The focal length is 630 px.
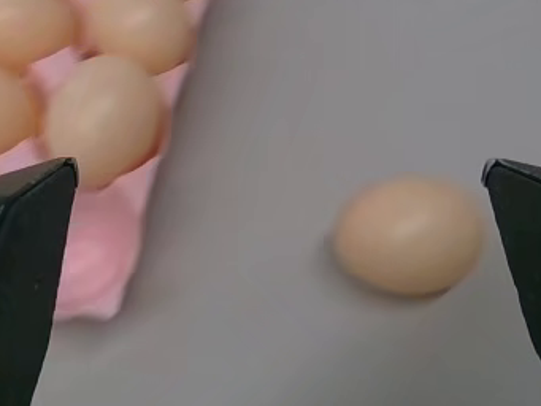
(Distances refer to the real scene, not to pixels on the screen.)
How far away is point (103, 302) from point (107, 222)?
3.4 centimetres

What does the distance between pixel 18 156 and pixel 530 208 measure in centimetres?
16.5

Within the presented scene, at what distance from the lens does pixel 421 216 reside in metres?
0.188

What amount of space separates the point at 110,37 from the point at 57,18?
3.1 centimetres

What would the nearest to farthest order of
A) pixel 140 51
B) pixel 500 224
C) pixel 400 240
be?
pixel 500 224 → pixel 400 240 → pixel 140 51

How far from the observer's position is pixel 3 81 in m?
0.212

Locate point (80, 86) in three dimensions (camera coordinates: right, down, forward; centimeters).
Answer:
(-6.3, -3.9, 20.1)

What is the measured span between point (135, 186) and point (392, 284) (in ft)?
0.281

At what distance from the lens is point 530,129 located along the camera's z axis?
0.258m

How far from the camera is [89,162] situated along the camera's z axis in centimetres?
20.0

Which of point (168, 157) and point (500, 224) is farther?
point (168, 157)

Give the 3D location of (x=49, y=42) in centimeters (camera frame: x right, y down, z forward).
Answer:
(-8.4, -6.2, 23.1)

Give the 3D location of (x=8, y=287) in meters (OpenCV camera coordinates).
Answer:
(-0.030, 0.010, 0.071)

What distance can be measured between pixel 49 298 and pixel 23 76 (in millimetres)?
166

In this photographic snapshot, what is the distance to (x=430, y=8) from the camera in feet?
0.976

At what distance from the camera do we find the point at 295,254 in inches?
8.53

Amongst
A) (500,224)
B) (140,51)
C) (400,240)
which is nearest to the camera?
(500,224)

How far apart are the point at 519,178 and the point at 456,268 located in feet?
0.329

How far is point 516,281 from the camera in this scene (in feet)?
0.317

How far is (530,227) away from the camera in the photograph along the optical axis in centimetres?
9.3

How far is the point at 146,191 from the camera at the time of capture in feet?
0.653

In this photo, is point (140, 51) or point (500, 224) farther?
point (140, 51)

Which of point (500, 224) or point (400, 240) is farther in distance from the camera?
point (400, 240)
